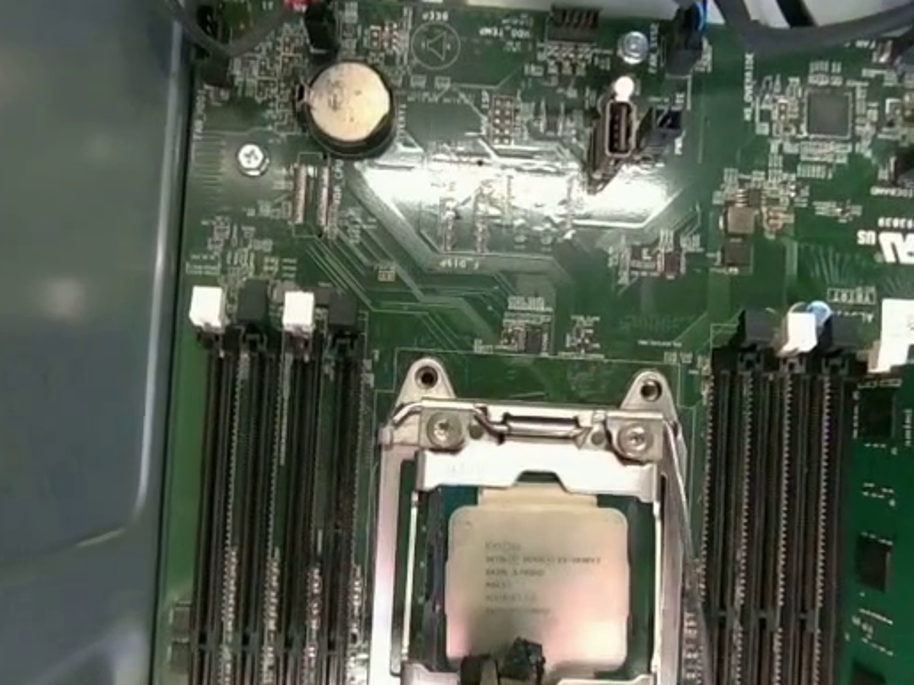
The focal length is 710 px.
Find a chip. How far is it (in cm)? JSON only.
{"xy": [829, 108], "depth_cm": 18.1}
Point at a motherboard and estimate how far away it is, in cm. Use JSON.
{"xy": [601, 342], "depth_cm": 17.7}
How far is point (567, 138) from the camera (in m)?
0.18
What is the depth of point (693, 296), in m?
0.18
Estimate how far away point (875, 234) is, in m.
0.18
